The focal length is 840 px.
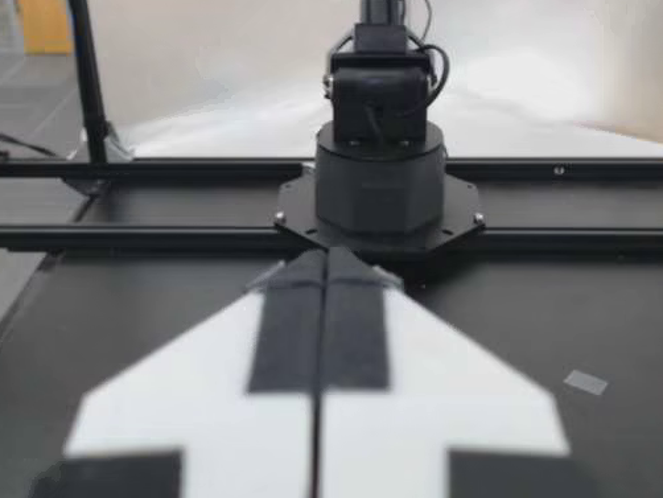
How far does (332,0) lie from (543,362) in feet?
1.858

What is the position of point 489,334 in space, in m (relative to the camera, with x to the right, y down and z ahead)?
(0.126, 0.069, 0.673)

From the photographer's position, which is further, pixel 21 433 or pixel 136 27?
pixel 136 27

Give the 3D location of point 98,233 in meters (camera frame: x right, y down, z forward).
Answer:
(-0.229, -0.016, 0.822)

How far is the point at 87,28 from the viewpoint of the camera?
914 millimetres

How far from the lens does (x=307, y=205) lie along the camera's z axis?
833 mm

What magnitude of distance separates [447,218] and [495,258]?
5.9 cm

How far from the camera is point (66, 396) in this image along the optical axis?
61.5cm

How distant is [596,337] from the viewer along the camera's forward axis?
666 mm

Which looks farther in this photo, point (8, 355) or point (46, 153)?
point (46, 153)

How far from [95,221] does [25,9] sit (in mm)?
4017

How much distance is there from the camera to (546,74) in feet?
3.424

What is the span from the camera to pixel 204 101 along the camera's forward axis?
1.049 meters

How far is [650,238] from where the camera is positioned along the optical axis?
76.8cm

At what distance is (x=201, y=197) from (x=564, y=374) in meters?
0.461

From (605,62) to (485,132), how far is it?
0.530 ft

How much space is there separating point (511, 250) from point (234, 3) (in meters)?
0.456

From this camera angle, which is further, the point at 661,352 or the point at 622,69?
the point at 622,69

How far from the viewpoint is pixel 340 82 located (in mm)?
722

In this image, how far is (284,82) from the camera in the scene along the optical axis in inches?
41.99

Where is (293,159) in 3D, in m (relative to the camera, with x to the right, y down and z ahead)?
(-0.043, -0.101, 0.955)
